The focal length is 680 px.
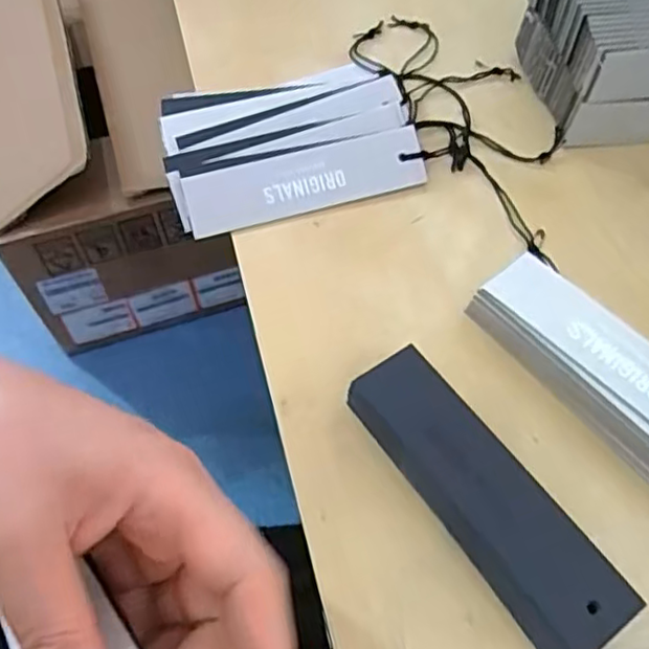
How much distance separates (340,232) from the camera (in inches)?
13.77

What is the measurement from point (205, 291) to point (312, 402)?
848mm

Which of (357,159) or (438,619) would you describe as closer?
(438,619)

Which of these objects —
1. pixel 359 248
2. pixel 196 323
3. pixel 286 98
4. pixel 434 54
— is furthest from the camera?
pixel 196 323

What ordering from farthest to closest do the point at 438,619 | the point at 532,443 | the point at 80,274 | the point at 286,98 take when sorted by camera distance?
the point at 80,274 > the point at 286,98 > the point at 532,443 > the point at 438,619

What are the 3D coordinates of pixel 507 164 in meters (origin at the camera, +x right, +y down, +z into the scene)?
(0.102, -0.090, 0.375)

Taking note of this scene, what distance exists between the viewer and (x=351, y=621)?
0.259 m

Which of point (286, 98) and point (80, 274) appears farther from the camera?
point (80, 274)

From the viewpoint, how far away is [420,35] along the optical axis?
433 millimetres

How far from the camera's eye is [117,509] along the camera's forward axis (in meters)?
0.206

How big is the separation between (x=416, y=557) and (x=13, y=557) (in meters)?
0.145

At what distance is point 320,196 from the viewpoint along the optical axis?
1.169 feet

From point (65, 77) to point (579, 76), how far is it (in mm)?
1202

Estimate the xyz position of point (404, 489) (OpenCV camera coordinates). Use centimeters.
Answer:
(3.3, 6.6, 27.8)

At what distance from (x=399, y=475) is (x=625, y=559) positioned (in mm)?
92

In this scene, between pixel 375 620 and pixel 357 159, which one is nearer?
pixel 375 620

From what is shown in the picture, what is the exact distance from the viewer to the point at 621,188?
0.370m

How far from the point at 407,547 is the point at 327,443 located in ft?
0.173

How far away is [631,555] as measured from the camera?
0.267m

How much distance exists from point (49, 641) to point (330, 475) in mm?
120

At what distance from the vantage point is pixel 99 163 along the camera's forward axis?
1.057 metres

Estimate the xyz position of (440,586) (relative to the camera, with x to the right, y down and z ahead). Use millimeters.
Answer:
(44, 99, 262)

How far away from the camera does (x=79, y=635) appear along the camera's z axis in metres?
0.194
